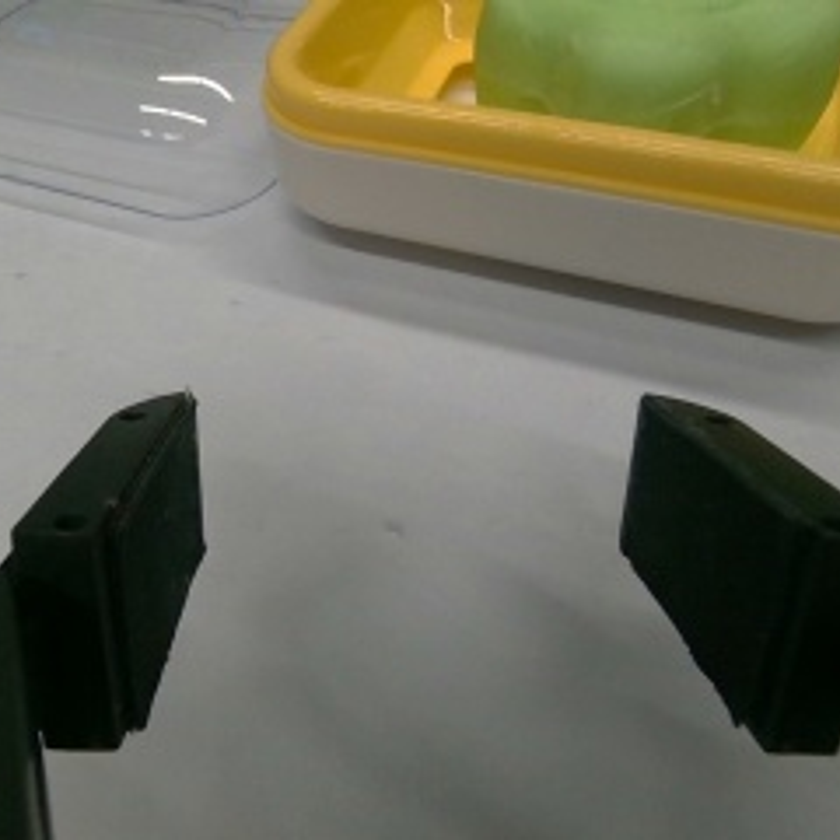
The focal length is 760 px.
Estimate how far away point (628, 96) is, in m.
0.126
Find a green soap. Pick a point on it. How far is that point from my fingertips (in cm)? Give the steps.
Where the fingertips would meet: pixel (408, 464), depth ≈ 11.2 cm
Green soap: pixel (708, 68), depth ≈ 12.5 cm
Forward = object depth - fingertip depth = 12.5 - 11.2 = 1.3 cm
Right of the fingertips ≈ 5.1 cm
Down from the fingertips ≈ -6.5 cm
Distance = √(forward² + right² + down²) = √(1.3² + 5.1² + (-6.5)²) = 8.4 cm
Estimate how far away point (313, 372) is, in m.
0.147
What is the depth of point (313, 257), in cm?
16.7
